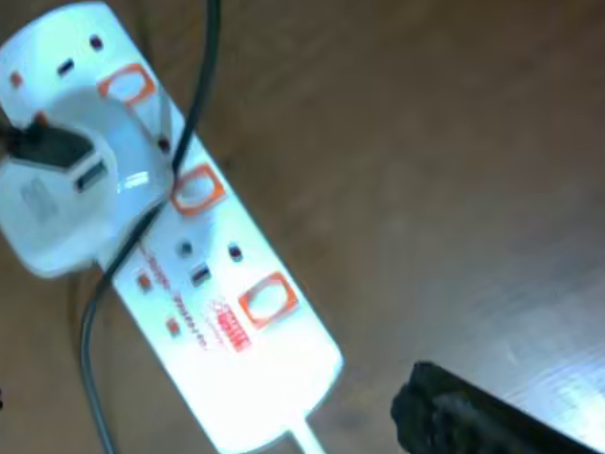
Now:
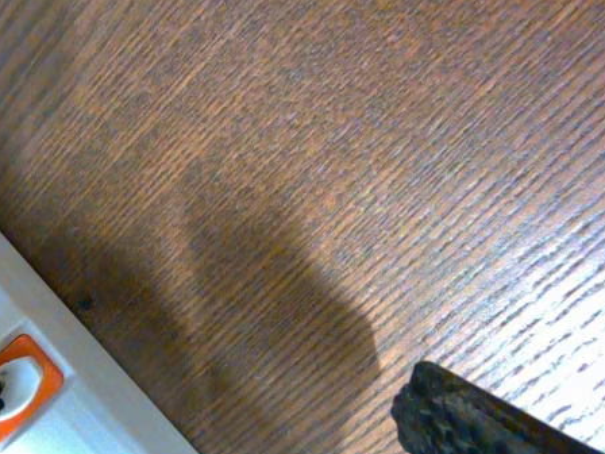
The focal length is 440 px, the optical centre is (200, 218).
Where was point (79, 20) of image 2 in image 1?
[255, 2]
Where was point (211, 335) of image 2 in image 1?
[301, 192]
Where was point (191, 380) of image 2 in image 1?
[284, 217]
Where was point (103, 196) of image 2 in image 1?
[251, 104]
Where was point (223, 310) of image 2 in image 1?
[311, 178]
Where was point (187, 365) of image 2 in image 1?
[284, 208]
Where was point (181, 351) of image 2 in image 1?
[282, 200]
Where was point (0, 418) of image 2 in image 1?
[191, 202]
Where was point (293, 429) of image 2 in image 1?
[340, 252]
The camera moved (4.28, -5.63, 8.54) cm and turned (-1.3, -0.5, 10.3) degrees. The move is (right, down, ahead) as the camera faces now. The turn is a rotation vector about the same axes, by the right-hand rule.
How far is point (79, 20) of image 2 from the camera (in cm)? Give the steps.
Same point in image 1: (255, 2)
Lens distortion: small
Without the rotation = (255, 2) rotated by (1.3, 0.5, -10.3) degrees = (219, -17)
Disparity in x = 219 - 79 = 140 px
Pixels from centre = 219 - 200 = 19 px
Depth = (focal length * move right - pixels from centre * move ahead) / disparity = (440 * 4.28 - 19 * 8.54) / 140 = (1883.2 - 162.26) / 140 = 1720.94 / 140 = 12.3 cm
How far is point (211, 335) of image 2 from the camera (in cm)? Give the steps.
Same point in image 1: (301, 192)
Lens distortion: small
Without the rotation = (301, 192) rotated by (1.3, 0.5, -10.3) degrees = (298, 164)
Disparity in y = 164 - 335 = -171 px
Pixels from centre = 164 - 218 = -54 px
Depth = (focal length * move down - pixels from centre * move ahead) / disparity = (440 * (-5.63) - (-54) * 8.54) / (-171) = (-2477.2 - (-461.16)) / (-171) = -2016.04 / (-171) = 11.8 cm
